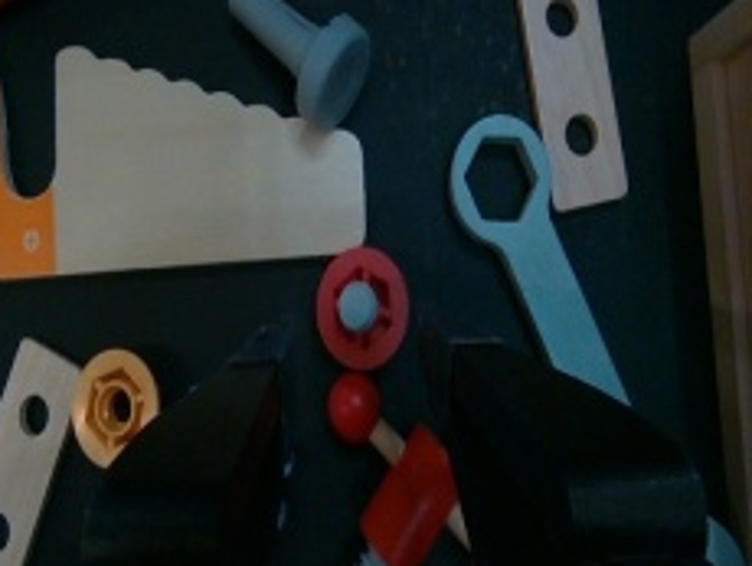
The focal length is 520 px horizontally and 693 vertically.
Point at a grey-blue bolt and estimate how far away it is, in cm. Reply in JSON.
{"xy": [302, 47], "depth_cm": 18.0}
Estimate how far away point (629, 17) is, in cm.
20.2
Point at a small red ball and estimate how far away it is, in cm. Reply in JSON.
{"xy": [351, 407], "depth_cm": 18.0}
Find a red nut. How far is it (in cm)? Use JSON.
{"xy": [361, 299], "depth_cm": 16.3}
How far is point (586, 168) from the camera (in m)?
0.194
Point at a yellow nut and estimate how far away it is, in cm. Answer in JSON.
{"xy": [112, 407], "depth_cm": 19.5}
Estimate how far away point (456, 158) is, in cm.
19.3
